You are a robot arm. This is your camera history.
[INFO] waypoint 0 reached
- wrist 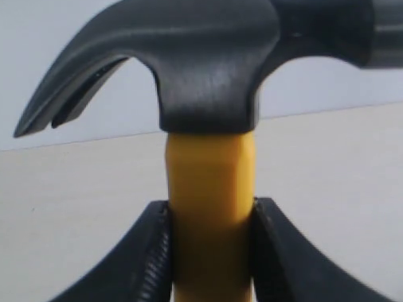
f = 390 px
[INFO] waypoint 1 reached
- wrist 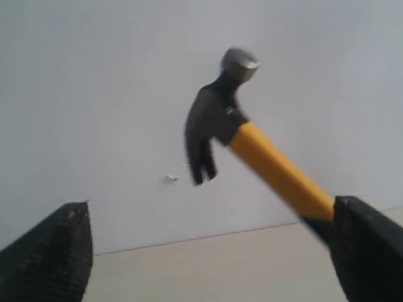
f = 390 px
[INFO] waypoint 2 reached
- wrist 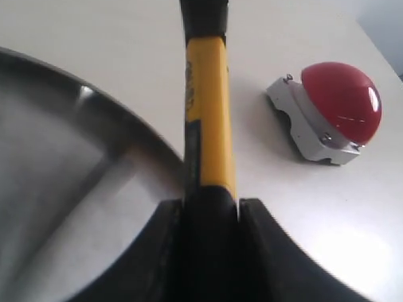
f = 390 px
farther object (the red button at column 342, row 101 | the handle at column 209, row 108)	the red button
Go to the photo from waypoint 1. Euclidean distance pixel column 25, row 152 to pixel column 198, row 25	28.2 cm
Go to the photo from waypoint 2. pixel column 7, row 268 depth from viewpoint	15.9 cm
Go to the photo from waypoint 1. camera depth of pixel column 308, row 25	48.5 cm
